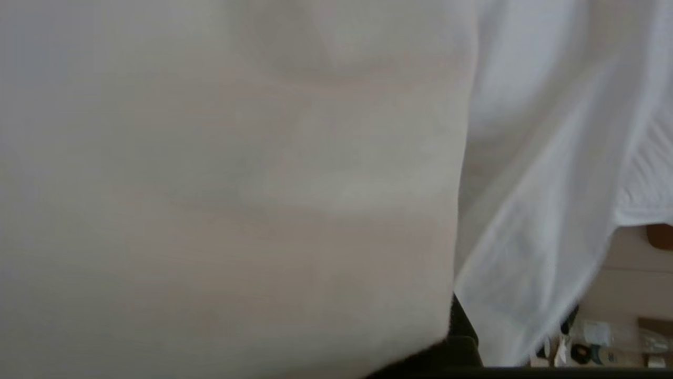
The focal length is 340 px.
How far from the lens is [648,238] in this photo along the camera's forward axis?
1.085m

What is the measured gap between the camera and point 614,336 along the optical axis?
115.9 centimetres

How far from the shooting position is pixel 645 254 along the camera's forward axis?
3.588 ft

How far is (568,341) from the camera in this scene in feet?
3.432

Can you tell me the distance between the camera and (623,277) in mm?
1135

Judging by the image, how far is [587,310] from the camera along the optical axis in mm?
1206
